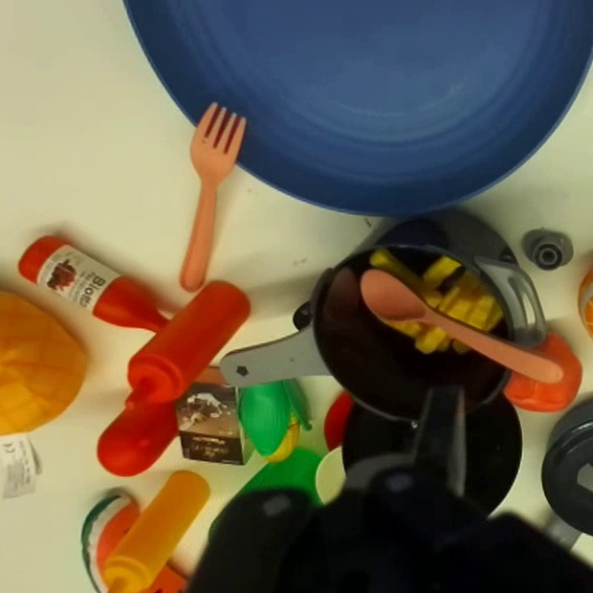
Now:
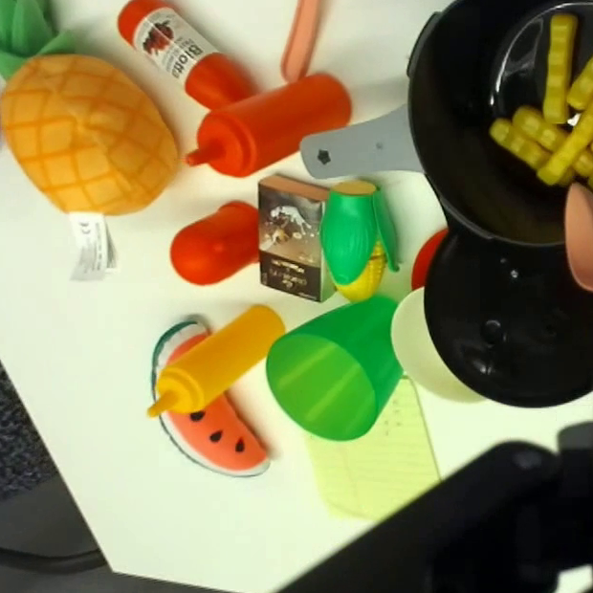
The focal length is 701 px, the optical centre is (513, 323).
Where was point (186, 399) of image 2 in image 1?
[134, 581]
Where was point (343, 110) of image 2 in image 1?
[244, 309]
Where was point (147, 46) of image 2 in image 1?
[52, 284]
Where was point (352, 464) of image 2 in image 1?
hidden
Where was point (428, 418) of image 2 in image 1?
hidden
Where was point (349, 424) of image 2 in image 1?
hidden
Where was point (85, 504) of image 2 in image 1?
out of view
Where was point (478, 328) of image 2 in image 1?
hidden
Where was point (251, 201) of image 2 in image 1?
hidden
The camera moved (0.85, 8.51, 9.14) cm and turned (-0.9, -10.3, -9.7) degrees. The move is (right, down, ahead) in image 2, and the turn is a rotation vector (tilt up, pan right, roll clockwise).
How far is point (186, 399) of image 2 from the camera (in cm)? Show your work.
Match in image 1: (134, 581)
Lens distortion: small
Corrected for the turn = (134, 581) rotated by (0.9, 10.3, 9.7) degrees = (252, 497)
Parallax in y = 497 - 399 = 98 px
Pixels from centre = 497 - 323 = 174 px
Depth = (focal length * move down - pixels from centre * move ahead) / parallax = (701 * 8.51 - 174 * 9.14) / 98 = (5965.51 - 1590.36) / 98 = 4375.15 / 98 = 44.6 cm
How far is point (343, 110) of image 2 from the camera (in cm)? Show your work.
Match in image 1: (244, 309)
Lens distortion: small
Corrected for the turn = (244, 309) rotated by (0.9, 10.3, 9.7) degrees = (387, 266)
Parallax in y = 266 - 110 = 156 px
Pixels from centre = 266 - 323 = -57 px
Depth = (focal length * move down - pixels from centre * move ahead) / parallax = (701 * 8.51 - (-57) * 9.14) / 156 = (5965.51 - (-520.98)) / 156 = 6486.49 / 156 = 41.6 cm
